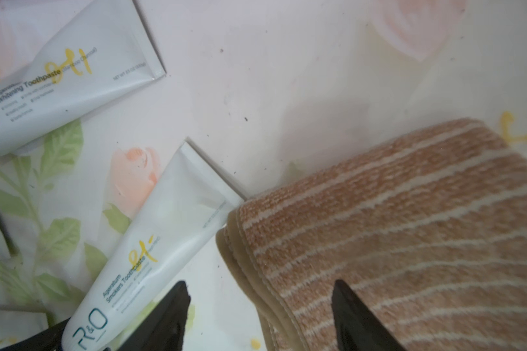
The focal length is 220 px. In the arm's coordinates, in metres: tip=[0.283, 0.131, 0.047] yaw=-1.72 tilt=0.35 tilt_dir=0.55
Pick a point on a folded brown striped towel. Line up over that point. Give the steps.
Folded brown striped towel: at (425, 231)
Going straight down, the gripper lands at: (271, 253)
Error right in the image: about 0.071 m
Error up in the image: about 0.020 m
Image right, in the arm's axes = (cos(yaw), sin(yaw)) = (cos(-1.72), sin(-1.72)) = (-0.149, -0.989)
Image up, in the arm's axes = (-sin(yaw), cos(yaw)) = (0.989, -0.149)
Move = error right * image right + error up * image up = 0.071 * (-0.149, -0.989) + 0.020 * (0.989, -0.149) = (0.009, -0.073) m
Goal = tip + move = (0.283, 0.131) + (0.009, -0.073) = (0.292, 0.058) m
Length of the move = sqrt(0.009^2 + (-0.073)^2) = 0.074 m
Lined up already (within 0.02 m)? 0.074 >= 0.02, so no
